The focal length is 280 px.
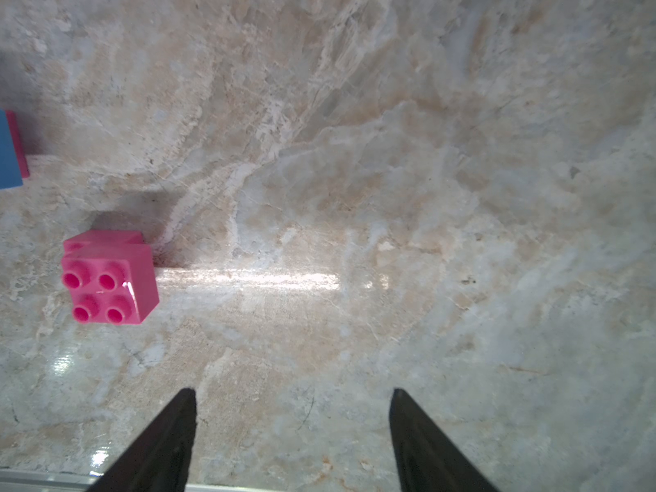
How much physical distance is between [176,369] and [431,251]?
179 mm

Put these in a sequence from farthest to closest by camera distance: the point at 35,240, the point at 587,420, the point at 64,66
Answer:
the point at 587,420 → the point at 35,240 → the point at 64,66

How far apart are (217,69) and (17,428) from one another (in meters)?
0.300

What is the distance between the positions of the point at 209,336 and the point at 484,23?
0.208 meters

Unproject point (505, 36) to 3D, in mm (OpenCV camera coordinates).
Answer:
(76, -84, 129)

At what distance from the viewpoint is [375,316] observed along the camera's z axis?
0.565 feet

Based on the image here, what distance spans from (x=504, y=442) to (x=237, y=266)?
0.722 ft

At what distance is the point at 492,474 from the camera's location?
0.726 ft

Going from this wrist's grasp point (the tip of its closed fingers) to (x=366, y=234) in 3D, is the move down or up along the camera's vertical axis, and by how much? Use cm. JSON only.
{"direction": "up", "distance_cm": 5.7}

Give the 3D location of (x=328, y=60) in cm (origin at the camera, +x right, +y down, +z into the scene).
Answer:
(0.0, -7.9, 12.7)

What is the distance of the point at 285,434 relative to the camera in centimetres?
20.3

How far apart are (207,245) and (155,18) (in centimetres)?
10.2

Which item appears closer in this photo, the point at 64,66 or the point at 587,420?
the point at 64,66

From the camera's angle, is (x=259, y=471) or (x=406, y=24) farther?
(x=259, y=471)

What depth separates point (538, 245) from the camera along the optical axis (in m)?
0.162

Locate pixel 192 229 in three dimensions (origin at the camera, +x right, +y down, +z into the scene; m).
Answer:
(-0.077, -0.008, 0.149)

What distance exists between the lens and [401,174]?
145 mm

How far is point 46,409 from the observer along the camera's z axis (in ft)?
0.620

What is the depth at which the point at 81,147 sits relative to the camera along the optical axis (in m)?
0.131

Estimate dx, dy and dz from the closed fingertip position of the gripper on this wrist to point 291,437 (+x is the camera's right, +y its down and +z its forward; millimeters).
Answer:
(-18, 82, 110)

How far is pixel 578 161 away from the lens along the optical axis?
148 millimetres

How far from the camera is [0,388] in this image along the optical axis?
181 mm

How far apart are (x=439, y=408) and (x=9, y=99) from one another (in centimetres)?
30.2

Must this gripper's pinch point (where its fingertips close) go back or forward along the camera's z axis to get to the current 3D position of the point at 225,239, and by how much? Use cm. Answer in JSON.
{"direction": "forward", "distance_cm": 5.7}

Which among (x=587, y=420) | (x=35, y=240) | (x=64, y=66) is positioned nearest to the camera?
(x=64, y=66)

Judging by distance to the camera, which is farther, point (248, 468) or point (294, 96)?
point (248, 468)

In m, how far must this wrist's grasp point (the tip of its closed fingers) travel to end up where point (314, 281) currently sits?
0.075
